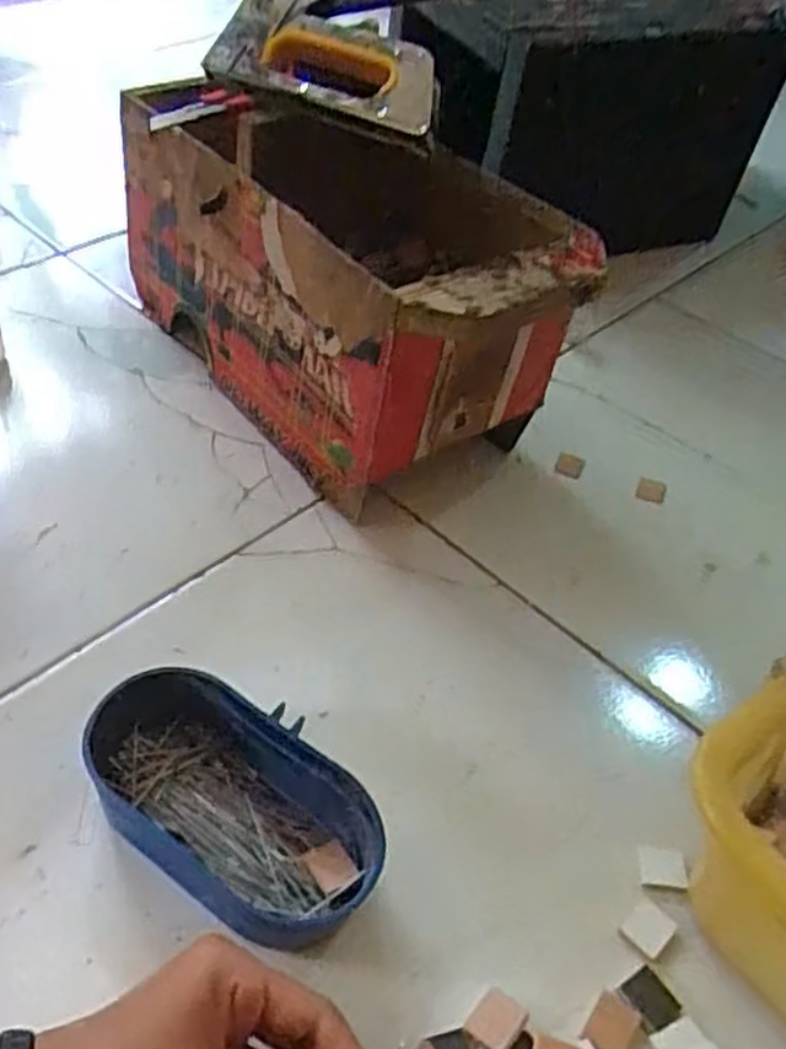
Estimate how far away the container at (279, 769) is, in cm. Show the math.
Opposite edges: (109, 690), (360, 906)
Real span ≈ 16.4 cm
Span in pixels = sqrt((360 - 109)^2 + (906 - 690)^2) = 331 px
Focal length ≈ 870 px
Distance from the camera = focal length * real span / span in pixels = 870 * 16.4 / 331 = 43.1 cm
